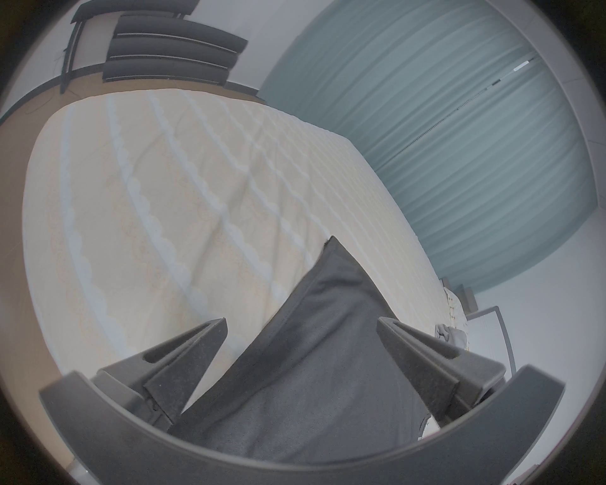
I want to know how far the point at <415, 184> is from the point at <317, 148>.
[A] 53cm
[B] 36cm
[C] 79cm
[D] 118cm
D
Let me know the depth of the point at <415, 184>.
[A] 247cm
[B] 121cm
B
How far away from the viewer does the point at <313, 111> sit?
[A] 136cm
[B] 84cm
A
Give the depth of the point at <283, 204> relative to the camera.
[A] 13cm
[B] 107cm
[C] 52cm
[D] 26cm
D
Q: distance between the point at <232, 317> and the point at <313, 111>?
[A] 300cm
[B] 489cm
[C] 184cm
C
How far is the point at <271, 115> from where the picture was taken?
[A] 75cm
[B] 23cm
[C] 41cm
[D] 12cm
C
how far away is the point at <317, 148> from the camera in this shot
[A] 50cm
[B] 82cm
A
